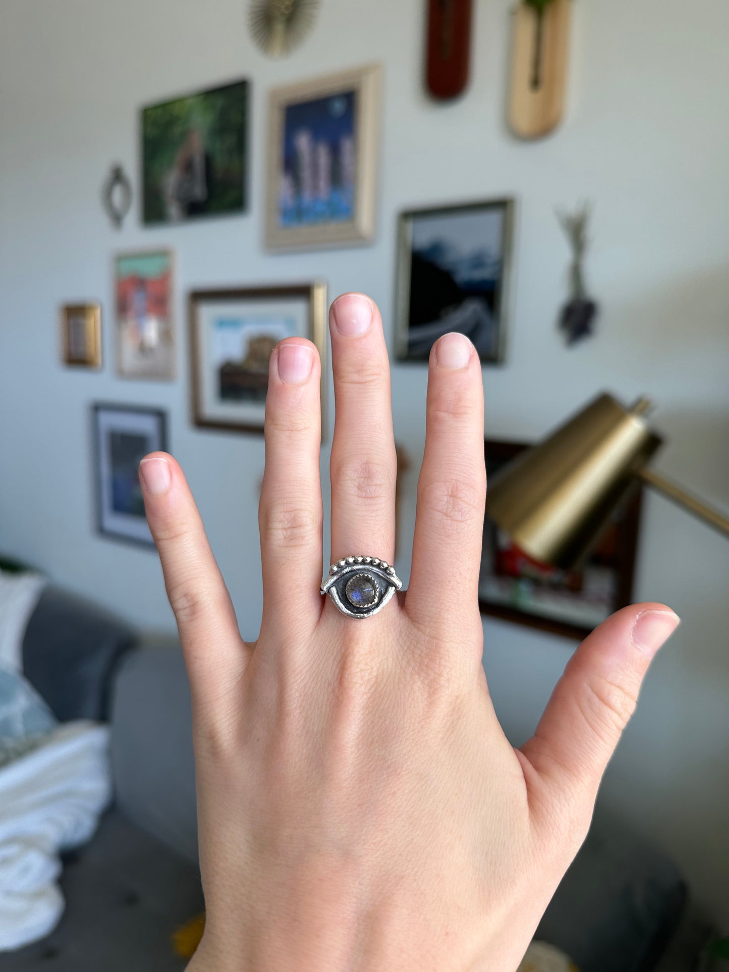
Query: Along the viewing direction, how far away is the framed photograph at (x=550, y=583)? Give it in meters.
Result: 1.184 meters.
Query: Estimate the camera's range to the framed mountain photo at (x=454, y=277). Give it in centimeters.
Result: 120.7 centimeters.
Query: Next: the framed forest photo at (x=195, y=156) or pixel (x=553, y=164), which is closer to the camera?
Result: Pixel (x=553, y=164).
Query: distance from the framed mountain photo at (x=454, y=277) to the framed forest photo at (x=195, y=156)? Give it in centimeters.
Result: 66.2 centimeters.
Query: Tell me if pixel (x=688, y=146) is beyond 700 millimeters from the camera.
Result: Yes.
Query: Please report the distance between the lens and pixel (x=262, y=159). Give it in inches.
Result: 55.7 inches.
